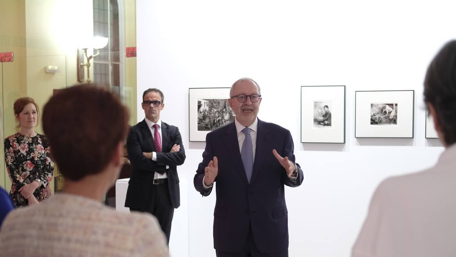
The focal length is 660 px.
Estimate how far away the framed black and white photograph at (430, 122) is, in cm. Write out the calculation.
Edge pixels: (427, 109), (429, 139)
Actual size ~ 34.3 cm
Size in the image = sqrt((429 - 427)**2 + (139 - 109)**2) = 30 px
Distance = focal length * actual size / size in the image = 660 * 34.3 / 30 = 754.6 cm
